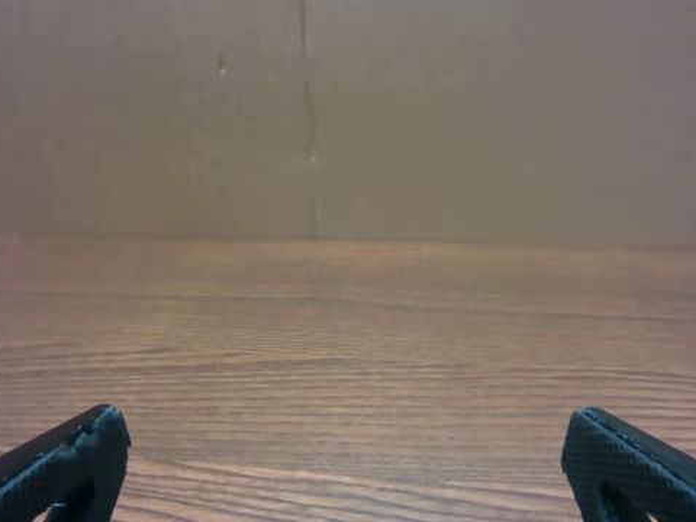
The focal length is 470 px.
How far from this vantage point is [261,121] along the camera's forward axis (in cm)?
58.0

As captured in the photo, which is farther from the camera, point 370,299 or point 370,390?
point 370,299

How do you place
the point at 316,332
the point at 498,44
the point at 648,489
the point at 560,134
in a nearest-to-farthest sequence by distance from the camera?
the point at 648,489, the point at 316,332, the point at 498,44, the point at 560,134

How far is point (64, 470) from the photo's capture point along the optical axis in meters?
0.074

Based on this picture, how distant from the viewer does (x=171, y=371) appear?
40.1cm

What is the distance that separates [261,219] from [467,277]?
0.930ft

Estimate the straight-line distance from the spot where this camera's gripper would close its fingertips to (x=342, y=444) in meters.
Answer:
0.250

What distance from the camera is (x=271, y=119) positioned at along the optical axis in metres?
0.578

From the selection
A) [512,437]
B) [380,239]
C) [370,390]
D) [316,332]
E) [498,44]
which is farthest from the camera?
[380,239]

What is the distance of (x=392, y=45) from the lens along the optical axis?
0.528 metres

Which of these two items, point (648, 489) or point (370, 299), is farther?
point (370, 299)

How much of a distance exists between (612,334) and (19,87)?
74.1 centimetres

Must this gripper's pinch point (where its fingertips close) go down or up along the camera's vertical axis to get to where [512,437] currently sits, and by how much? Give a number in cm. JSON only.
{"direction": "down", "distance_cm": 8.9}

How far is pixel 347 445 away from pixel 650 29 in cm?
52.3

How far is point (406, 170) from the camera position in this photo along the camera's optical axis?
59.1 centimetres

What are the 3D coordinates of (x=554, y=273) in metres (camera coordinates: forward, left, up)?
(0.547, -0.240, -0.014)

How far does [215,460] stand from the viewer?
0.316 meters

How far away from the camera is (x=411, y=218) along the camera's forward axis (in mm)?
618

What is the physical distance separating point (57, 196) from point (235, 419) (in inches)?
19.39

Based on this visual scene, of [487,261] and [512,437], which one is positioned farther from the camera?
[487,261]

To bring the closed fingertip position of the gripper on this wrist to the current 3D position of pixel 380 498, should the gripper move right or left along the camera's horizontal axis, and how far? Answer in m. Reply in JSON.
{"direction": "right", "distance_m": 0.021}

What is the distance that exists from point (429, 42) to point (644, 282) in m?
0.359

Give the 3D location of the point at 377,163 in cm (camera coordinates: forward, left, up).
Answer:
(59.0, -3.7, 12.3)

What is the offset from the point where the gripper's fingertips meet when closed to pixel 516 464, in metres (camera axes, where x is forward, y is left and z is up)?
(0.214, -0.112, -0.099)

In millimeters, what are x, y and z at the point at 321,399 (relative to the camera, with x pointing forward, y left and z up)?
(368, 21, -108)

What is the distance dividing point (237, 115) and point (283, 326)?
0.927 feet

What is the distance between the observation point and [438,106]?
21.77 inches
